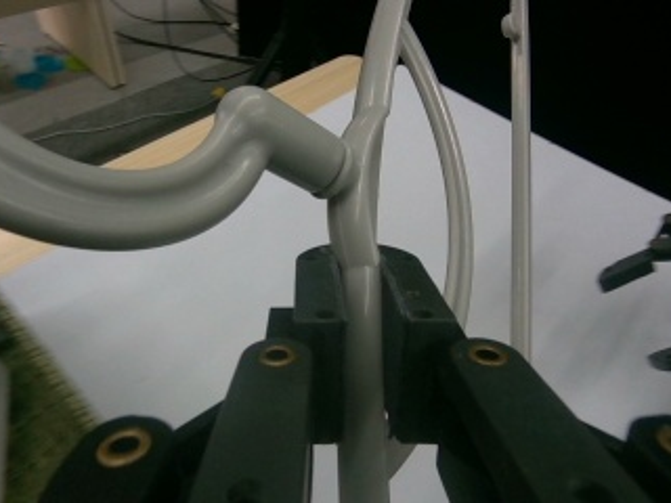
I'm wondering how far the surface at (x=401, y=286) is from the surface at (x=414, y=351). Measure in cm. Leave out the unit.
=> 1.5
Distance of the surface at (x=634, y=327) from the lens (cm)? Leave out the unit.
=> 43.9
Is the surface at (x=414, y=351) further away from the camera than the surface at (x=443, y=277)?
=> No
